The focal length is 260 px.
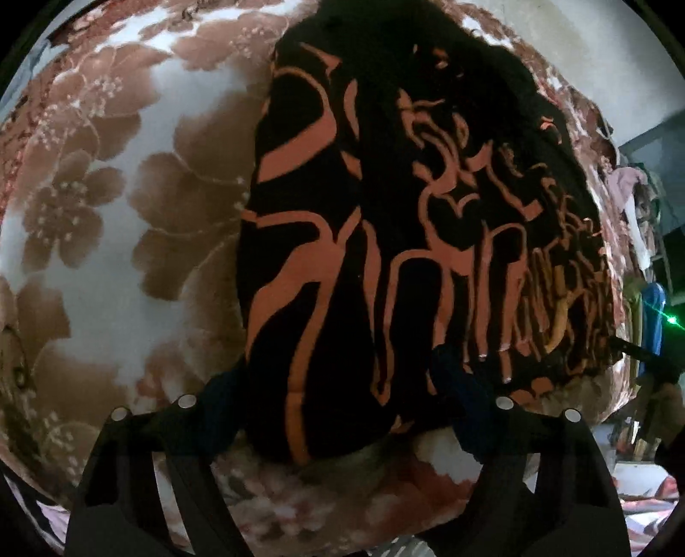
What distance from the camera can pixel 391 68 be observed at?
0.195m

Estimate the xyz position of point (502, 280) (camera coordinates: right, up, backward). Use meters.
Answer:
(0.118, 0.002, -0.176)

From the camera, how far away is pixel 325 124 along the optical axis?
0.115 metres

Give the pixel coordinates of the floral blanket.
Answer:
[107,193]

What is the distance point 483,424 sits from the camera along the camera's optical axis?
65 millimetres

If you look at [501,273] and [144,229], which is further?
[501,273]

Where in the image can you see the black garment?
(385,239)

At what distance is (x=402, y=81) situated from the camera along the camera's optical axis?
195 mm

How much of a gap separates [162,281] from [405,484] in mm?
173

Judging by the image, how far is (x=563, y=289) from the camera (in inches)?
8.06

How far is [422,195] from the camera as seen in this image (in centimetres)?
15.3

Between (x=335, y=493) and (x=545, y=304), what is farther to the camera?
(x=545, y=304)

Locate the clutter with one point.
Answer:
(638, 202)

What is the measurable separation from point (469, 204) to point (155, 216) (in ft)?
0.673

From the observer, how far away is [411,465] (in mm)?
124

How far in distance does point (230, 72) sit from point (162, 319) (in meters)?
0.192

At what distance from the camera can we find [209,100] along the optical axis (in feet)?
0.439

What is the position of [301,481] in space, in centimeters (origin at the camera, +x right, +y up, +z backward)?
(-2.3, -9.9, -10.3)

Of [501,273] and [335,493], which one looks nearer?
[335,493]

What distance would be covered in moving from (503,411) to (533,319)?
0.540 feet
